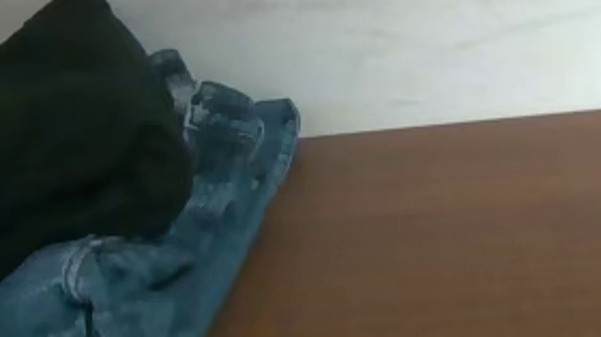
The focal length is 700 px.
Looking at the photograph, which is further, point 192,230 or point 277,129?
point 277,129

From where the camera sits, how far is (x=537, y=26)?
0.565 meters

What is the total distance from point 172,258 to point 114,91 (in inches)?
3.86

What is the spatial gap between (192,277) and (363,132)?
10.62 inches

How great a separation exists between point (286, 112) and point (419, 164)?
0.124 m

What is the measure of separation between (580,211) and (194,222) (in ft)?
0.814

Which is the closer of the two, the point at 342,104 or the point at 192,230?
the point at 192,230

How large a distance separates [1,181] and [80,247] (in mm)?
58

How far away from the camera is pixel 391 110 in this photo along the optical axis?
62.2 cm

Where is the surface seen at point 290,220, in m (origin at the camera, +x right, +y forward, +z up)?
(-0.005, 0.509, -0.037)

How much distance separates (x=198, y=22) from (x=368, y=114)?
159 millimetres

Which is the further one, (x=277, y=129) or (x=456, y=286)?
(x=277, y=129)

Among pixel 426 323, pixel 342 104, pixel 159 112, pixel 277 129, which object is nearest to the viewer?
pixel 426 323

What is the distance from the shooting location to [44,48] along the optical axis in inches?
20.52

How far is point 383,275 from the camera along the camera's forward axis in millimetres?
424

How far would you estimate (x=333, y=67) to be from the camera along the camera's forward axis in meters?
0.613

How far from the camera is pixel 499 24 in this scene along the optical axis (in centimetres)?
57.1

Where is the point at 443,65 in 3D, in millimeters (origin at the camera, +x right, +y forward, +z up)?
(123, 595, 89)

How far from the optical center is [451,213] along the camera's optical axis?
0.474 metres

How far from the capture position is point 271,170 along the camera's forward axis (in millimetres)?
525

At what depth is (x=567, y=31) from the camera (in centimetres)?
56.2

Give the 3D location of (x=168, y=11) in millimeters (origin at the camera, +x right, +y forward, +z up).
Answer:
(-104, 618, 128)

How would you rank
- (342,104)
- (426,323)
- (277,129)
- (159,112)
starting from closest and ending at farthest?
(426,323)
(159,112)
(277,129)
(342,104)
